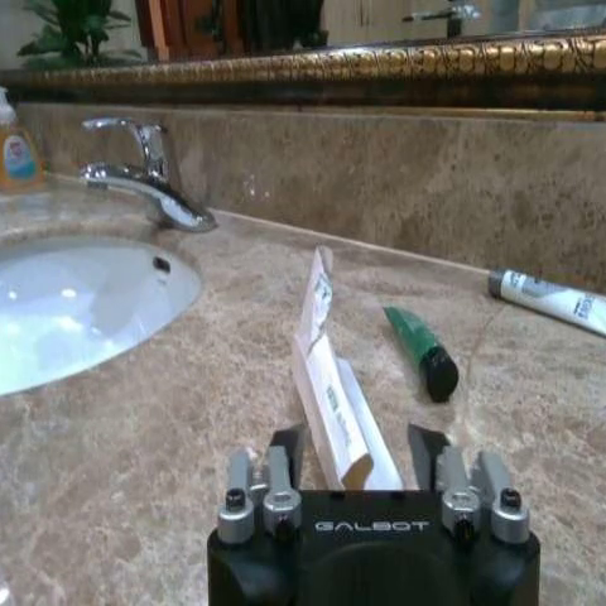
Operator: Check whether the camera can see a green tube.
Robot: yes
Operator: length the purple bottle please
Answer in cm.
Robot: not found
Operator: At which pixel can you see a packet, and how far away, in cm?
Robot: (330,390), 22.7 cm
